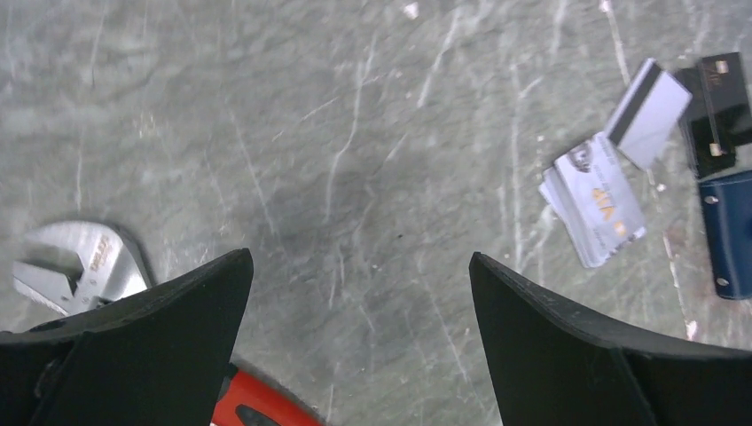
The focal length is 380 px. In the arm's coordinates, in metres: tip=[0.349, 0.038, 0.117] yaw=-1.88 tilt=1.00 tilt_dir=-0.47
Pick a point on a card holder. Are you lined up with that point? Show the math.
Card holder: at (724, 191)
Going straight down, the gripper lands at: (326, 255)
Error right in the picture ≈ 0.340 m
Error up in the picture ≈ 0.058 m
Picture right, in the arm's axes = (cos(yaw), sin(yaw)) = (cos(-1.88), sin(-1.88)) = (-0.304, -0.953)
Picture up, in the arm's axes = (-sin(yaw), cos(yaw)) = (0.953, -0.304)
Move = error right × picture right + error up × picture up = 0.340 × (-0.304, -0.953) + 0.058 × (0.953, -0.304) = (-0.048, -0.342) m
Goal = tip + move = (0.349, 0.038) + (-0.048, -0.342) = (0.301, -0.304) m
Distance to move = √((-0.048)² + (-0.342)²) = 0.345 m
Lined up (within 0.02 m)? 0.345 ≥ 0.02, so no
